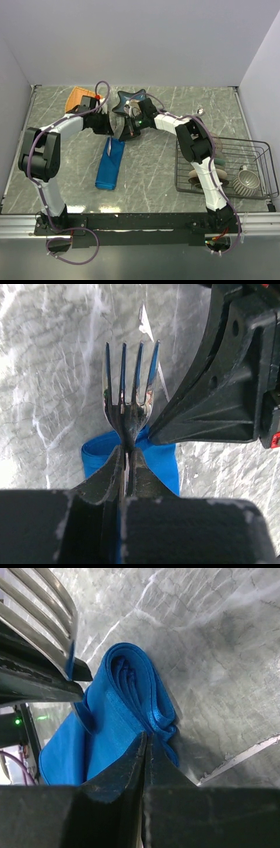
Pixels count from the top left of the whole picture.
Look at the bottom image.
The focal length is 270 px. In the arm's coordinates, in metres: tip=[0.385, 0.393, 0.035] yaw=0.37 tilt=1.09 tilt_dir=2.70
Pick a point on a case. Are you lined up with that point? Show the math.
Case: at (132, 691)
Spot straight below the gripper: (169, 735)
Gap right in the image ≈ -0.023 m
Gap up in the image ≈ 0.025 m
Image right, in the arm's axes = (cos(yaw), sin(yaw)) = (cos(0.37), sin(0.37)) = (0.932, 0.362)
Image up, in the arm's axes = (-sin(yaw), cos(yaw)) = (-0.362, 0.932)
Move = gap right × image right + gap up × image up = -0.023 × (0.932, 0.362) + 0.025 × (-0.362, 0.932) = (-0.030, 0.015) m
New position = tip + move = (0.385, 0.393) + (-0.030, 0.015) = (0.355, 0.408) m
Distance to move = √((-0.030)² + 0.015²) = 0.034 m
Lined up (within 0.02 m)? 0.034 ≥ 0.02, so no
